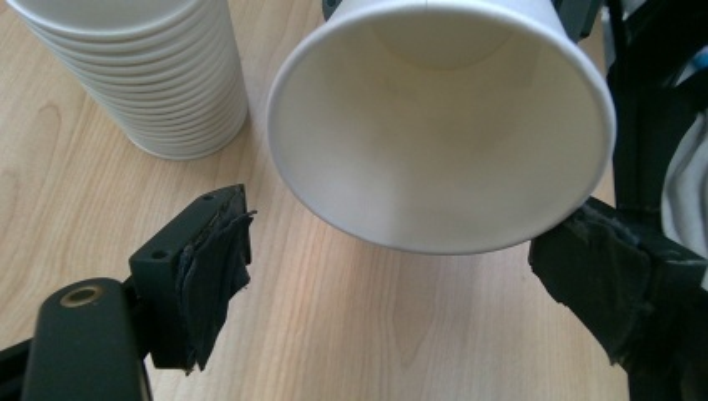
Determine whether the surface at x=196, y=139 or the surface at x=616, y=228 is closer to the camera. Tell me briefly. The surface at x=616, y=228 is nearer the lens.
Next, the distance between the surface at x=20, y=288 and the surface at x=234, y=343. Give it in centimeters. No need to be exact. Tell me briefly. Straight line: 10 cm.
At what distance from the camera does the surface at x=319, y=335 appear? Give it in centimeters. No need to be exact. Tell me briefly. Somewhere near 18 cm.
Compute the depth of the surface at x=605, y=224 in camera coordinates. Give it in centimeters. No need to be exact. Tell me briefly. 7 cm or so.
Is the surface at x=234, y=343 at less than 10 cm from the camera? No
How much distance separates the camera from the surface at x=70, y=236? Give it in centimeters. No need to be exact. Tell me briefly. 18 cm or so.
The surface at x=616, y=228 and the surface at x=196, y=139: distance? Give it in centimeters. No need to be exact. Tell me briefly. Best guess: 18 cm.
